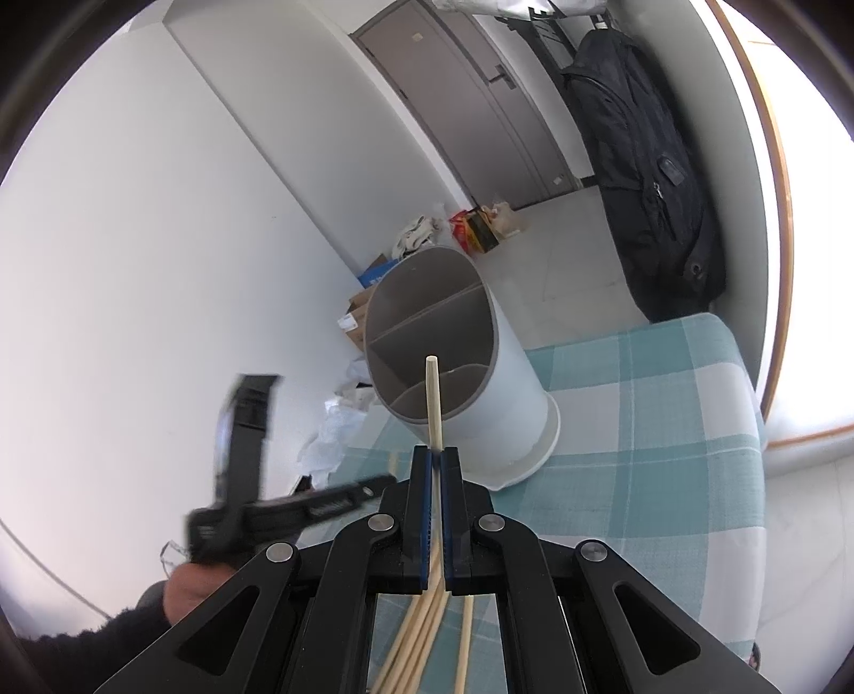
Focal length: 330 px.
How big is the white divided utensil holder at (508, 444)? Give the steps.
Actual size: about 20.1 cm
Edges: (391, 269), (515, 483)
Size in the image = sqrt((515 - 391)^2 + (483 - 269)^2) = 247 px
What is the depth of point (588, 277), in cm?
115.9
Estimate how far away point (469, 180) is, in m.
2.289
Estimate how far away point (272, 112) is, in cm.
110.0
